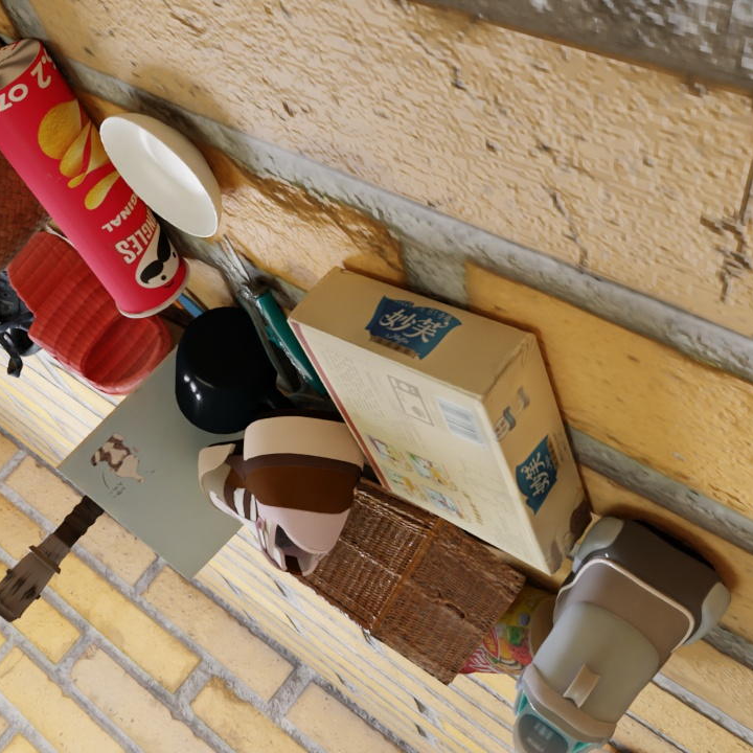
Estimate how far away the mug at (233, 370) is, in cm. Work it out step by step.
Edges: (191, 321), (245, 429)
Physical size parallel to the image plane ≈ 10.2 cm
Apparent size = √((245 − 191)² + (429 − 321)²) = 121 px
Focal length ≈ 960 px
Depth = focal length × physical size / apparent size = 960 × 10.2 / 121 = 80.9 cm
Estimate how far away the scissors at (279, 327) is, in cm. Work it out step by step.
Edges: (220, 236), (320, 397)
Physical size parallel to the image plane ≈ 14.6 cm
Apparent size = √((320 − 220)² + (397 − 236)²) = 190 px
Depth = focal length × physical size / apparent size = 960 × 14.6 / 190 = 73.8 cm
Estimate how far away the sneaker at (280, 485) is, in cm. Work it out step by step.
Edges: (197, 467), (363, 467)
Physical size parallel to the image plane ≈ 14.3 cm
Apparent size = 363 − 197 = 166 px
Depth = focal length × physical size / apparent size = 960 × 14.3 / 166 = 82.7 cm
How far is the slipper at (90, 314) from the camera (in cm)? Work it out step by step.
Edges: (11, 262), (149, 374)
Physical size parallel to the image plane ≈ 17.5 cm
Apparent size = √((149 − 11)² + (374 − 262)²) = 178 px
Depth = focal length × physical size / apparent size = 960 × 17.5 / 178 = 94.4 cm
